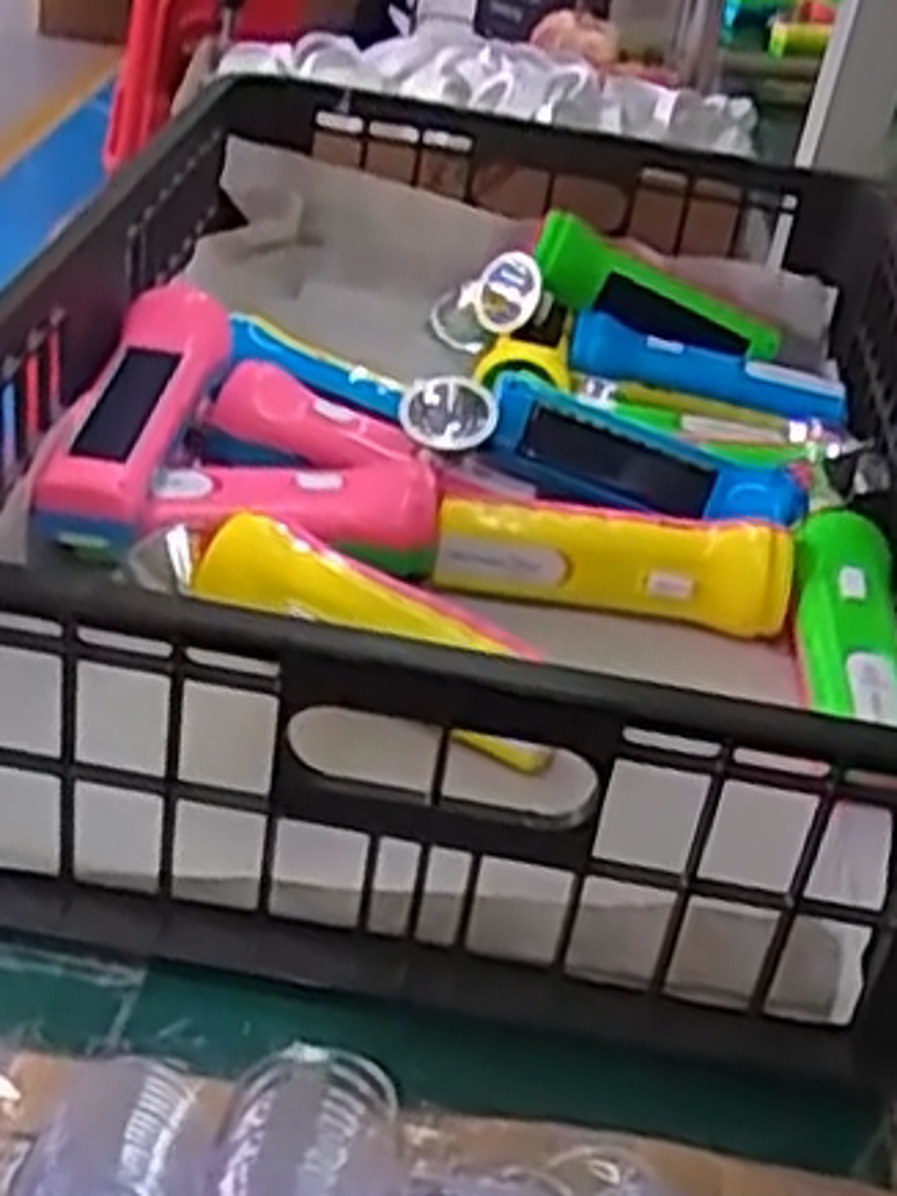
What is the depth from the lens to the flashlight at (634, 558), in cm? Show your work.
Edges: (437, 549), (793, 584)
Physical size across the view ≈ 15.8 cm
Size in the image = √((793 − 437)² + (584 − 549)²) = 358 px
Focal length ≈ 1600 px
Depth = focal length × physical size ÷ size in the image = 1600 × 15.8 ÷ 358 = 70.6 cm
